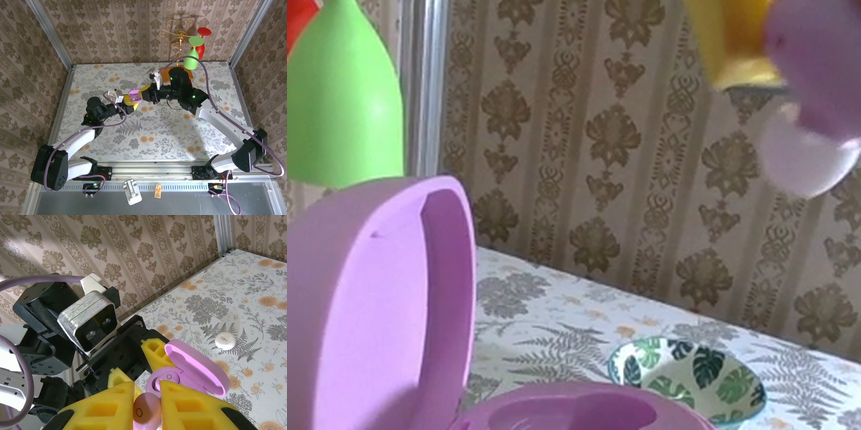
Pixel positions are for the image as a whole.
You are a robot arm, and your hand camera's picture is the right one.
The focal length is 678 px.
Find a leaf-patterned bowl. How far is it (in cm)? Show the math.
Position in the image: (686, 382)
Opposite edges: (622, 345), (763, 408)
Span in the image = sqrt((763 - 622)^2 + (408 - 345)^2) = 154 px
Physical span: about 12.1 cm
Depth = focal length * physical span / span in the image = 678 * 12.1 / 154 = 53.3 cm
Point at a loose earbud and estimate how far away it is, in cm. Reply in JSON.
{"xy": [846, 65], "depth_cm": 7.3}
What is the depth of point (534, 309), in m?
0.710
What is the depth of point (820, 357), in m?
0.701
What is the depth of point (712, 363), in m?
0.564
